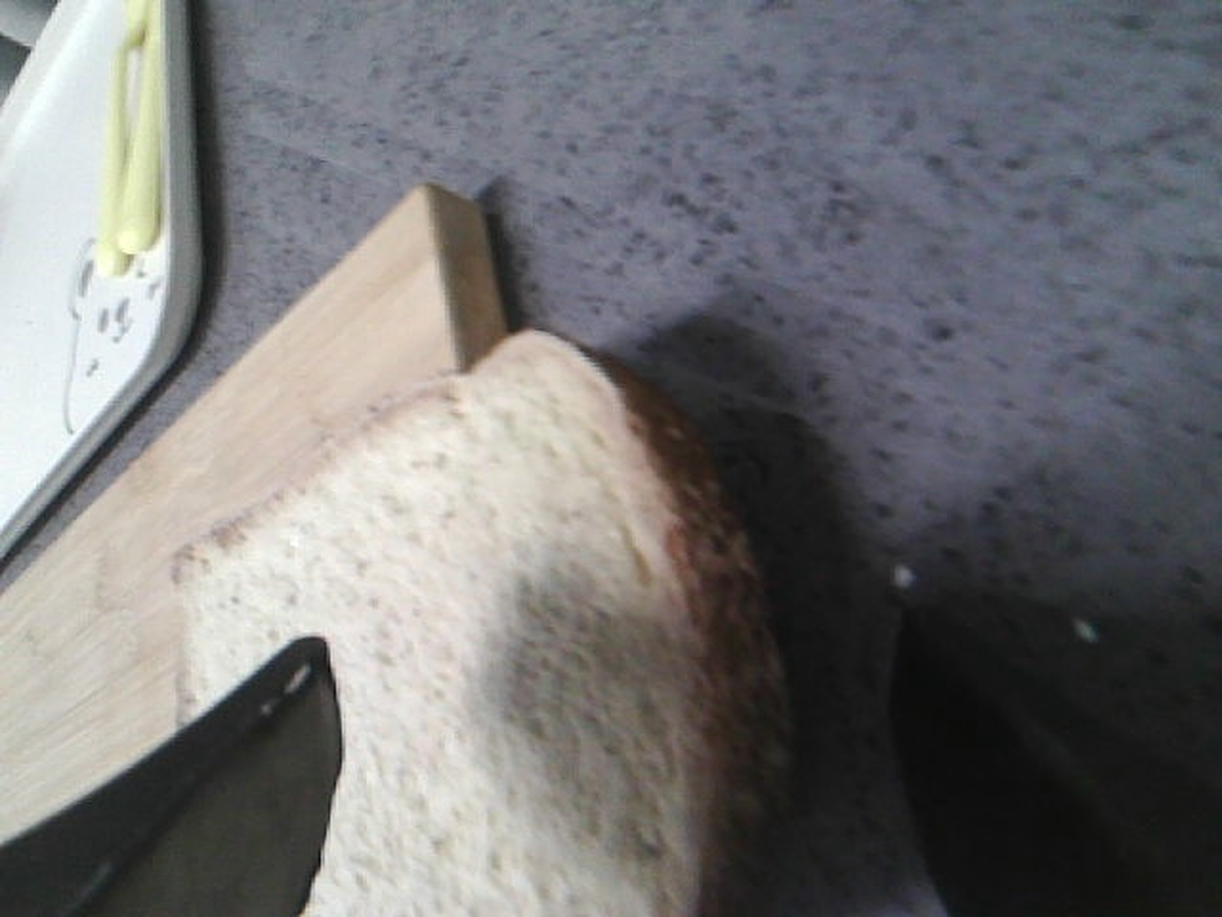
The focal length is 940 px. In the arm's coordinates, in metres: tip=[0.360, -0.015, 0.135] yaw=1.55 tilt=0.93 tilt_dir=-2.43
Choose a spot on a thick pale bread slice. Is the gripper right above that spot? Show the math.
Thick pale bread slice: pixel (516, 554)
Going straight down, the gripper lands at: (649, 694)
Offset right in the image ≈ -0.024 m
Offset up in the image ≈ 0.020 m
Image right, in the arm's axes = (cos(yaw), sin(yaw)) = (cos(1.55), sin(1.55)) = (0.021, 1.000)
Image up, in the arm's axes = (-sin(yaw), cos(yaw)) = (-1.000, 0.021)
Move = offset right × image right + offset up × image up = -0.024 × (0.021, 1.000) + 0.020 × (-1.000, 0.021) = (-0.021, -0.024) m
New position = tip + move = (0.360, -0.015) + (-0.021, -0.024) = (0.339, -0.039) m
Length of the move = √((-0.021)² + (-0.024)²) = 0.032 m
Lined up (within 0.02 m)? 0.032 ≥ 0.02, so no
